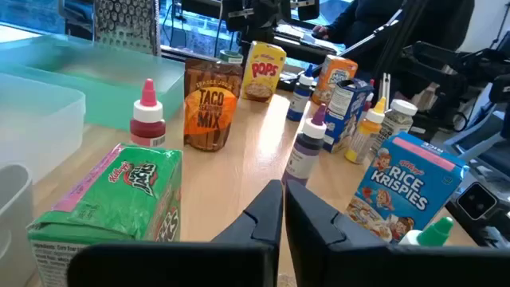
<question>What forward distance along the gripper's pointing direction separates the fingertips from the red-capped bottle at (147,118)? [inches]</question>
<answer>5.9 inches</answer>
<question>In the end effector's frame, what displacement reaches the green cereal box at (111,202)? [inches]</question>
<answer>left by 2.9 inches, down by 0.2 inches, back by 0.1 inches</answer>
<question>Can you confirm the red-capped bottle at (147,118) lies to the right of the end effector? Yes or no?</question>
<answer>no</answer>
